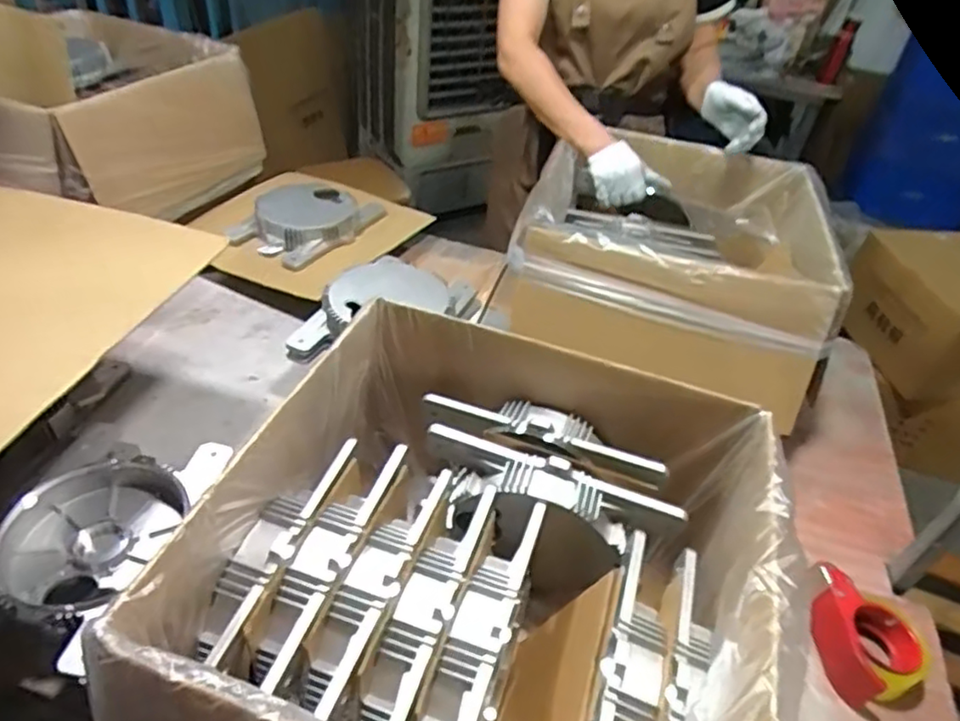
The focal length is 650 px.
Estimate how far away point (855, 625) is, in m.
0.71
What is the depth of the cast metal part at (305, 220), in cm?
122.9
